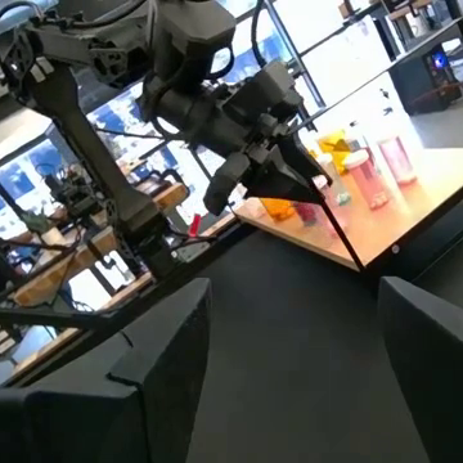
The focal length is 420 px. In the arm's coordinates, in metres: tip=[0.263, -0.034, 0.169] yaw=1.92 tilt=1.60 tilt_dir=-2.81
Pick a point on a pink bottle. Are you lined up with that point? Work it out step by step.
Pink bottle: pixel (360, 167)
Where the gripper would land if lowered straight down: below the picture
Offset right in the picture ~ 0.072 m
Offset up in the picture ~ 0.417 m
Picture right, in the arm's axes = (cos(yaw), sin(yaw)) = (cos(1.92), sin(1.92)) = (-0.342, 0.940)
Picture up, in the arm's axes = (-sin(yaw), cos(yaw)) = (-0.940, -0.342)
Move = offset right * picture right + offset up * picture up = 0.072 * (-0.342, 0.940) + 0.417 * (-0.940, -0.342) = (-0.417, -0.075) m
New position = tip + move = (0.263, -0.034) + (-0.417, -0.075) = (-0.154, -0.109) m
Length of the move = sqrt((-0.417)**2 + (-0.075)**2) = 0.424 m
Lined up (within 0.02 m)? 0.424 >= 0.02, so no
